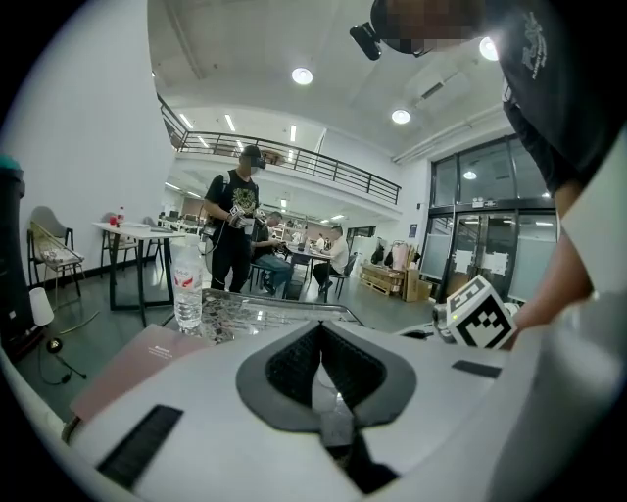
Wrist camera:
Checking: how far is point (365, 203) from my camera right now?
14.3ft
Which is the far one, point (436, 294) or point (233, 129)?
point (233, 129)
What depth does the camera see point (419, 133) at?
11.6ft
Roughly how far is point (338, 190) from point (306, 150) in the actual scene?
5.1ft
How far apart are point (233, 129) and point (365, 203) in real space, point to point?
21.0ft
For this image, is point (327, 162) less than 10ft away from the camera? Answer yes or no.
no
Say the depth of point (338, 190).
13.4ft
